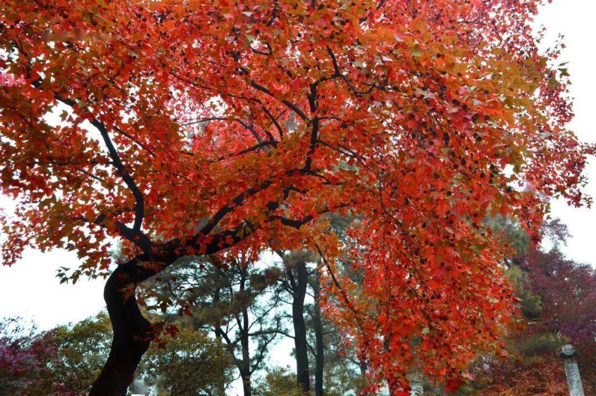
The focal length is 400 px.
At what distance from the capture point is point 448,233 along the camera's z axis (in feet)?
10.6

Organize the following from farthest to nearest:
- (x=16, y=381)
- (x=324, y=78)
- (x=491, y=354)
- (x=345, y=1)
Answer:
(x=491, y=354), (x=16, y=381), (x=324, y=78), (x=345, y=1)

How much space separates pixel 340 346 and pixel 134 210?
1410 centimetres

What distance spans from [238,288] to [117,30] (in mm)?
13159

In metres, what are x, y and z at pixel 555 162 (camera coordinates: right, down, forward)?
(4.58, -0.63, 7.14)

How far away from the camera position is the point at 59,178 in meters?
4.84

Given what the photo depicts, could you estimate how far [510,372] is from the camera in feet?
47.0

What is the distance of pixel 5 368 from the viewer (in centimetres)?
777

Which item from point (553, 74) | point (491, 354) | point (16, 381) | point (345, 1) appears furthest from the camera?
point (491, 354)

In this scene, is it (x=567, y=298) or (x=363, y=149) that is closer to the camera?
(x=363, y=149)

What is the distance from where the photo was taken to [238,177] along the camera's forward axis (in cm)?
474

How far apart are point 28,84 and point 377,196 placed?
3.64 m

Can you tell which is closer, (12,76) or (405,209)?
(405,209)

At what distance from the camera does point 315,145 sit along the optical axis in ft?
16.4

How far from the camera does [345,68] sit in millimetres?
4496

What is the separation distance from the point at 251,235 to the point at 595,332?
13.8 m

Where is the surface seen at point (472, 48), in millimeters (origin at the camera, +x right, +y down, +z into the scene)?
(3111, -2669, 7176)

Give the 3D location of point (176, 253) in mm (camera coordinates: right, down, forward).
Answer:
(-1653, 753, 5473)

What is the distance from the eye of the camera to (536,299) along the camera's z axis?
16.0 metres

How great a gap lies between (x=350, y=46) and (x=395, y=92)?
587mm

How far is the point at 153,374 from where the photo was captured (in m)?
8.89

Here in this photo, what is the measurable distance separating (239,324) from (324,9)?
14.0 meters
